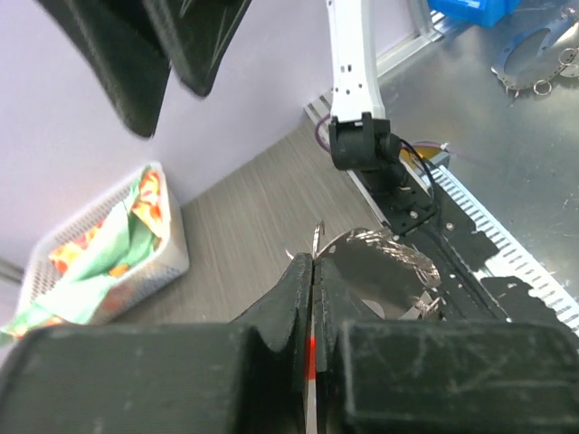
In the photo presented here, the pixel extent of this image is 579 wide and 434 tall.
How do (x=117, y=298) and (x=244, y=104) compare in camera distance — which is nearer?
(x=117, y=298)

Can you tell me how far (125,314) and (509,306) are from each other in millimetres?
665

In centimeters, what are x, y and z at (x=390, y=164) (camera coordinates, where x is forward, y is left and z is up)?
(53.6, -14.1, 7.4)

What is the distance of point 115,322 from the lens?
2.521 ft

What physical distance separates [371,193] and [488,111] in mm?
229

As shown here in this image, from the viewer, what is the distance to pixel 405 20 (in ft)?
2.516

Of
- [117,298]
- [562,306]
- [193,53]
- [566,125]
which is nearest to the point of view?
[193,53]

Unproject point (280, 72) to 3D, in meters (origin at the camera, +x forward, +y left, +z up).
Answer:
(0.774, 0.017, 0.284)

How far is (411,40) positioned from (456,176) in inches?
14.73

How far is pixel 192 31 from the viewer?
0.587 ft

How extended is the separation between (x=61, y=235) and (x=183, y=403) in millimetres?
957

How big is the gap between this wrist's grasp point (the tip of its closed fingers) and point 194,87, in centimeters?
9.2

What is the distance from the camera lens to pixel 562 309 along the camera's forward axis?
1.325 feet

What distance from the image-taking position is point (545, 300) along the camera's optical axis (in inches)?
16.41

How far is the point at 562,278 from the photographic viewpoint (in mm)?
421

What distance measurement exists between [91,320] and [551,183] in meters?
0.762

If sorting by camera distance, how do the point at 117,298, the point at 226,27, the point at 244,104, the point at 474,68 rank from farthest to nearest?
the point at 244,104
the point at 117,298
the point at 474,68
the point at 226,27

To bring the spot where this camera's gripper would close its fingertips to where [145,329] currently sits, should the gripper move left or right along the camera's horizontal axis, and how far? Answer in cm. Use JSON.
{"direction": "left", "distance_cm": 2.2}

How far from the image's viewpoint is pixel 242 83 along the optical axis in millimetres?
769

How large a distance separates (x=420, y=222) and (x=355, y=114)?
0.178 m

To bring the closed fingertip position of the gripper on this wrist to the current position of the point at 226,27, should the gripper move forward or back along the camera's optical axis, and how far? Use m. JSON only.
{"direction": "forward", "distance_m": 0.054}

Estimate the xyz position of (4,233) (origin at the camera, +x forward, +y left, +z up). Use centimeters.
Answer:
(84.3, 58.4, -3.5)

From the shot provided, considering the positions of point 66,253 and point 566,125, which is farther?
point 66,253

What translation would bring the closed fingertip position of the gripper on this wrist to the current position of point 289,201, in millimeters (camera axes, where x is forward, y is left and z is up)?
(567, 8, 48)

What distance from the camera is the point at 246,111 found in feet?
2.653

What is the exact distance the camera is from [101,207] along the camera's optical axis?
84.4cm

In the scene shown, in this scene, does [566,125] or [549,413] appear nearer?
[549,413]
